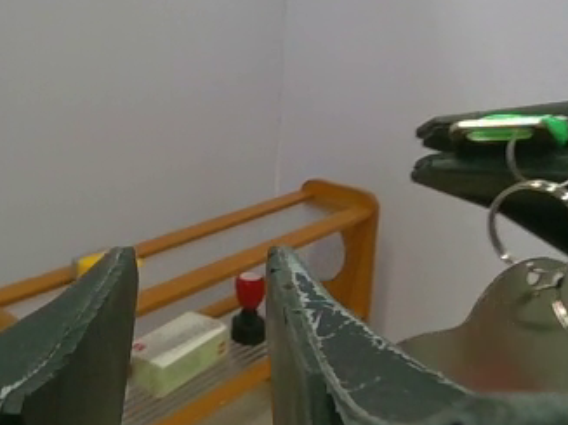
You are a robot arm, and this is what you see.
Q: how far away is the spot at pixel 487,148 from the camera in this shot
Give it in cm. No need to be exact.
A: Approximately 18 centimetres
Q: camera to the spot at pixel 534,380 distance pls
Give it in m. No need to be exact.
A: Approximately 0.17 metres
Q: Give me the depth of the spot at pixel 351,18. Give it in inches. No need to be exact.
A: Approximately 34 inches
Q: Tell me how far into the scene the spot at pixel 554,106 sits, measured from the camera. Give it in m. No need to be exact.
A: Approximately 0.17 metres
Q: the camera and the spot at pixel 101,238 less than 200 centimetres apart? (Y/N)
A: Y
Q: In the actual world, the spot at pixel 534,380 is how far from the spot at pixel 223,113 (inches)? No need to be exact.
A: Approximately 29 inches
